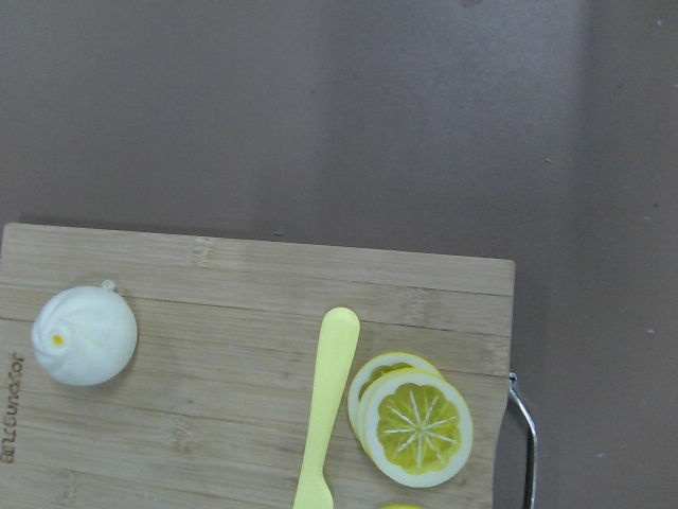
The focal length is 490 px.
Question: Depth of pixel (580,239) from the viewer? Use centimetres.
Answer: Approx. 28.5 centimeters

Question: How far is pixel (653,481) from me, looking through this camera? Use centimetres.
Answer: Approx. 27.0 centimeters

Question: Quick one: depth of pixel (17,123)? Use centimetres.
Answer: Approx. 35.0 centimeters

Question: How far into the scene is pixel (212,476), counting from the camera? Use centimetres.
Answer: Approx. 29.0 centimeters

Question: the depth at pixel (20,477)? Use centimetres.
Answer: Approx. 30.9 centimeters

Question: Let me know the depth of pixel (74,234). Use centimetres.
Answer: Approx. 31.8 centimeters

